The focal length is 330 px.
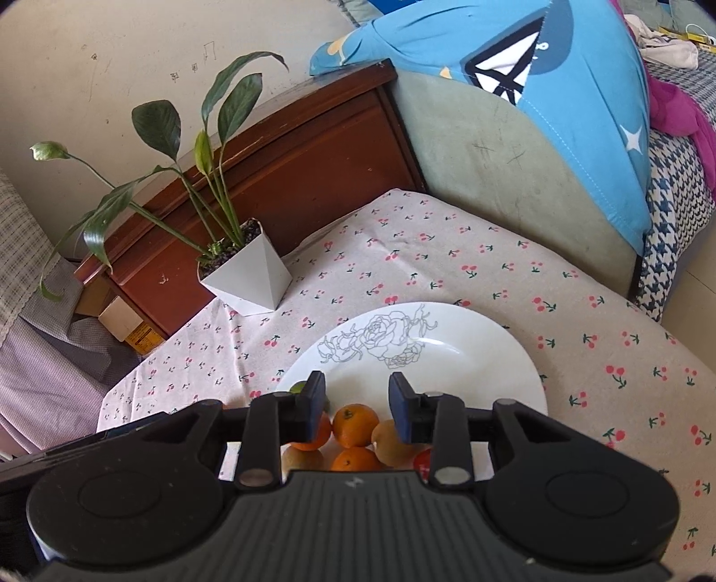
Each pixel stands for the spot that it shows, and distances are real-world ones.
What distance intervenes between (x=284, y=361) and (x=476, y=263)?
20.1 cm

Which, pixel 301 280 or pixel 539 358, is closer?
pixel 539 358

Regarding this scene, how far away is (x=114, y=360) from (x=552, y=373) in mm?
709

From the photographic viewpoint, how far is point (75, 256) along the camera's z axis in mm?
652

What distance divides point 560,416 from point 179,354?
0.440 metres

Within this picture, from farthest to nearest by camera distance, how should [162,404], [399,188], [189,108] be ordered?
[189,108] > [399,188] > [162,404]

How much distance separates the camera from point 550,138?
0.209m

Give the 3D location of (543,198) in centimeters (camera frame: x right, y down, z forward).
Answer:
(18.1, -9.8, 27.2)

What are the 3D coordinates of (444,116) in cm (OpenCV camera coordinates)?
(10.4, -21.2, 33.2)

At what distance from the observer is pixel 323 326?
1.070 feet

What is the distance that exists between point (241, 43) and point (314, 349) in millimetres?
723

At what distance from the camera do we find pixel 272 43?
0.585 m

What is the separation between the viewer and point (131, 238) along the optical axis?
1.122ft

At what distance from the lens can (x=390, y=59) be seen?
0.346 m

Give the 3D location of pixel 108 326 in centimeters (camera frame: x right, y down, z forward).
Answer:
(-47.0, 4.9, 51.4)

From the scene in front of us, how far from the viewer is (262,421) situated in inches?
3.08

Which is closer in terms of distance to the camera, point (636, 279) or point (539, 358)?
point (539, 358)

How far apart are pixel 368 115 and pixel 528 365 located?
362 millimetres

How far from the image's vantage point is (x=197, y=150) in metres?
0.273

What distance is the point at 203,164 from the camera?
0.286m

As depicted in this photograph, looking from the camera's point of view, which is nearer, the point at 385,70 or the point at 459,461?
the point at 459,461

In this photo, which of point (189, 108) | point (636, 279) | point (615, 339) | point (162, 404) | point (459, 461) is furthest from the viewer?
point (189, 108)

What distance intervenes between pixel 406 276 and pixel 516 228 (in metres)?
0.149
